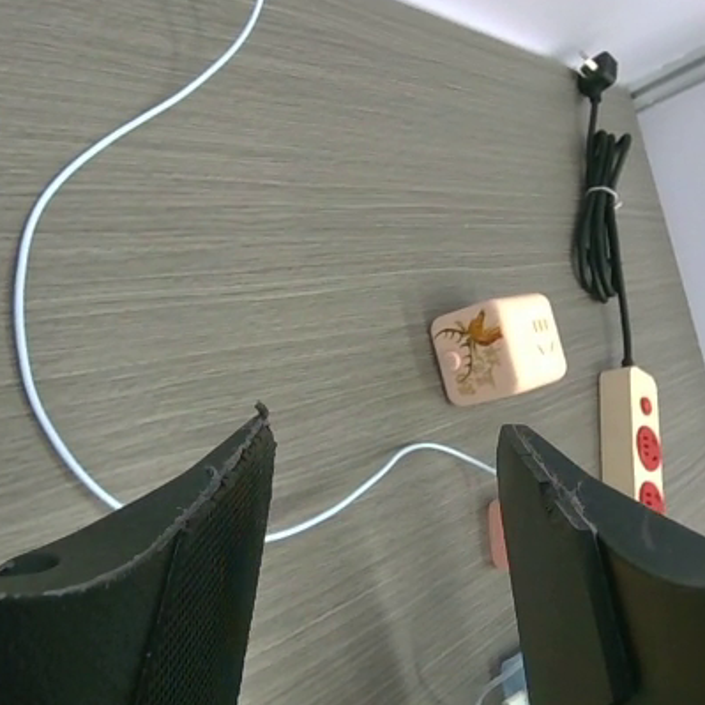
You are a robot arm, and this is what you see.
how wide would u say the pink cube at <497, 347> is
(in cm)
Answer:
Around 7.6 cm across.
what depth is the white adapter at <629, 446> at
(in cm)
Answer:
About 53.6 cm.
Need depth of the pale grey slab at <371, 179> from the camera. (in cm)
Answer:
The depth is 43.0 cm.
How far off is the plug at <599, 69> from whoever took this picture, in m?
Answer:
The depth is 0.663 m.
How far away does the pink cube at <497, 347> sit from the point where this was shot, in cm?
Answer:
That's 40.0 cm.
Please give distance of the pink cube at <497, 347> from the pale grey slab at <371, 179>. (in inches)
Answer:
approx 5.2 in
